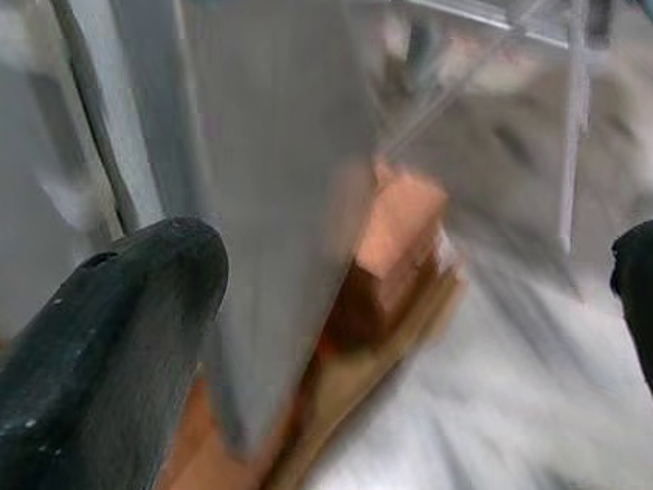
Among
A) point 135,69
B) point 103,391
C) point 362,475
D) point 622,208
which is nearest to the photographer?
point 103,391

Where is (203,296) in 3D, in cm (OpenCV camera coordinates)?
(-1.9, 0.8, 9.9)

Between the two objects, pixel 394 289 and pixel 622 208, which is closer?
pixel 394 289

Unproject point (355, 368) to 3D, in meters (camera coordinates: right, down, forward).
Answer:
(0.046, 0.186, 0.968)

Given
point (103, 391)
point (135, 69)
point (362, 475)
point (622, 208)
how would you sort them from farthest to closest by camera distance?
point (622, 208) > point (362, 475) > point (135, 69) > point (103, 391)

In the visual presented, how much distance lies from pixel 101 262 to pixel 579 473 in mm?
952

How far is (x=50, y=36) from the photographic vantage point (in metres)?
0.342

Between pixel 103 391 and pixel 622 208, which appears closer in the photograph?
pixel 103 391

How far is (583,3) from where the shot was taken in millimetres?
832

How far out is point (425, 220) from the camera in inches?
36.80

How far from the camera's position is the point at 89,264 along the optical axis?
8.1cm

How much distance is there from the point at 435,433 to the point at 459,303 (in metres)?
0.240

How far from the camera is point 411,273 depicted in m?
0.957

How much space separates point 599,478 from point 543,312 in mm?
281

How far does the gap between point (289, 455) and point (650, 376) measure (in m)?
0.814

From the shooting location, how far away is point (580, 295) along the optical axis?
109.0cm

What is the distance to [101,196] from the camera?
0.425m

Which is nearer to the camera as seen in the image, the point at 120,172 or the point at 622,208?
the point at 120,172

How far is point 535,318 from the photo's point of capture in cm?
105.6

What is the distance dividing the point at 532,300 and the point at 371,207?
0.359 metres

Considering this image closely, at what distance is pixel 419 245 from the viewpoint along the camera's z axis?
0.946 meters

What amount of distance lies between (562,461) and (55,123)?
811 millimetres

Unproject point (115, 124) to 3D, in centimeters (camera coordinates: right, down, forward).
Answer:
(-12.3, -7.1, 37.6)
